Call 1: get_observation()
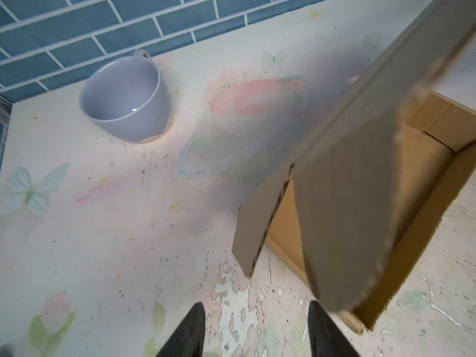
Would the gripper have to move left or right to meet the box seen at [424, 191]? right
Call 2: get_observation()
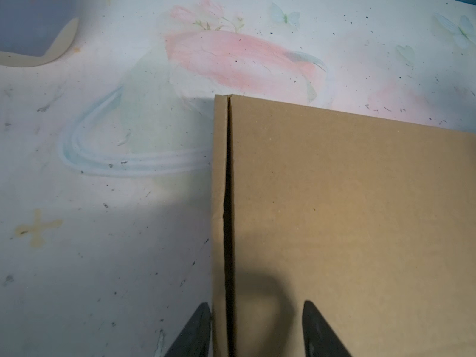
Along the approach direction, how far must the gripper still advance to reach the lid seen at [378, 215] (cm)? 5.5
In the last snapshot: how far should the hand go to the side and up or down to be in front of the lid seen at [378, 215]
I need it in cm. right: 8.6, up: 1.0
